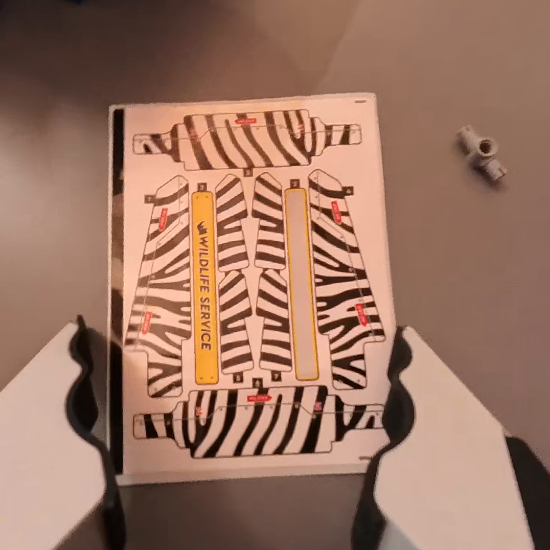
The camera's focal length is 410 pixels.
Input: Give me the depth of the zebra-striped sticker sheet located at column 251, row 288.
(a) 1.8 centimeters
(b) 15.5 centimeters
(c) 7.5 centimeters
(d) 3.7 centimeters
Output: b
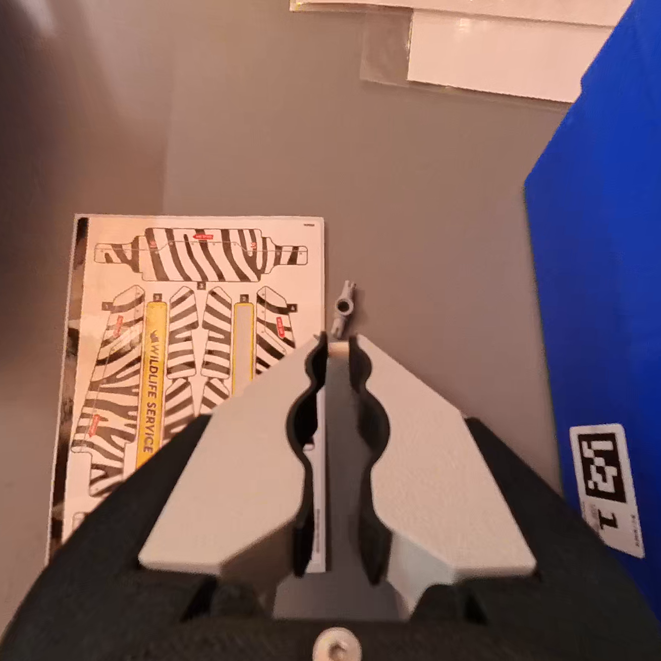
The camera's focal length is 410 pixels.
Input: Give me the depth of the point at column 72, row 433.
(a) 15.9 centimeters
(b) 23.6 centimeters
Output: a
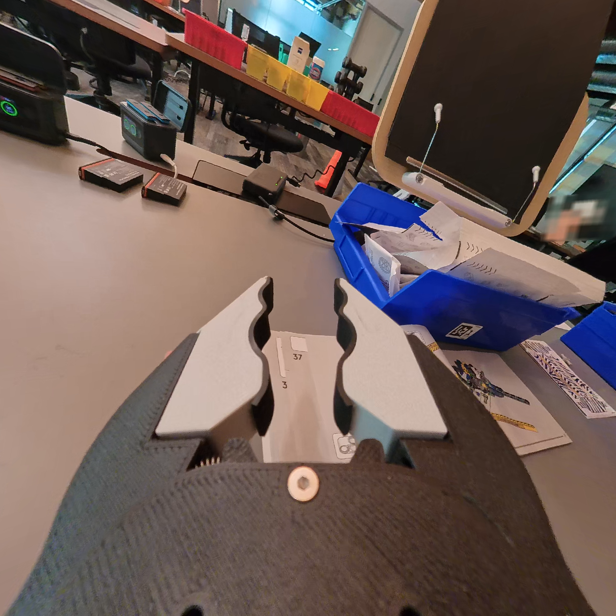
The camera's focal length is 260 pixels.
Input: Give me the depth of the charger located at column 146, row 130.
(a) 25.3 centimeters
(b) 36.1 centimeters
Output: b
